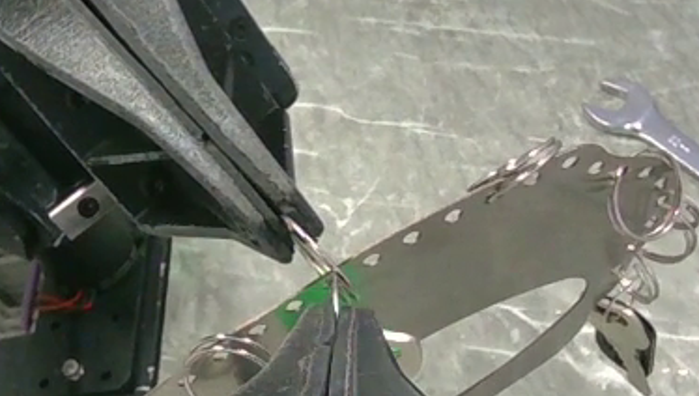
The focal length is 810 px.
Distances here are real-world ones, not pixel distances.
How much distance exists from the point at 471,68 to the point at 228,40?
1.314 ft

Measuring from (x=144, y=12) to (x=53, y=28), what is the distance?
0.020m

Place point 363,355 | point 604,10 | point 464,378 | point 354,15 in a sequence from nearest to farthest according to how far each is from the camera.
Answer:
point 363,355 → point 464,378 → point 604,10 → point 354,15

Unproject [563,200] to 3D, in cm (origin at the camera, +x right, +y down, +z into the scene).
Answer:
(4.8, 0.1, 17.9)

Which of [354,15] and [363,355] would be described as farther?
[354,15]

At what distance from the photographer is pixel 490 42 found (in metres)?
0.614

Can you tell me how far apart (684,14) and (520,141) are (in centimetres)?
16.9

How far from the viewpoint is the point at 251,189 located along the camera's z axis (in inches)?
6.45

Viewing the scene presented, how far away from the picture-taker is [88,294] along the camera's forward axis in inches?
20.56

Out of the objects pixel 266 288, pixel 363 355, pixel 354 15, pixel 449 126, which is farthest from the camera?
pixel 354 15

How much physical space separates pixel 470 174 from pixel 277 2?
25.4 cm

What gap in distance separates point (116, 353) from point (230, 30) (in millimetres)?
323

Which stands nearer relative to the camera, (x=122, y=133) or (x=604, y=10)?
(x=122, y=133)

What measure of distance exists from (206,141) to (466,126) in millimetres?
416

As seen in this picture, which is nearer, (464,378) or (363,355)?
(363,355)

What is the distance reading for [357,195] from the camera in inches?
21.62

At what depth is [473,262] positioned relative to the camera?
7.13 inches

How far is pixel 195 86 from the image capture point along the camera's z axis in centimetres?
17.2

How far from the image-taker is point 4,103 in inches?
8.53

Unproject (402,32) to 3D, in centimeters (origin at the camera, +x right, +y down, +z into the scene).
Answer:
(4.2, -12.9, 63.9)

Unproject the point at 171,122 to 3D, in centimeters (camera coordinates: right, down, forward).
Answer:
(-3.7, -1.6, 17.1)

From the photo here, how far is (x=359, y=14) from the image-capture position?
664 millimetres

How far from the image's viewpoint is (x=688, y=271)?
0.467m
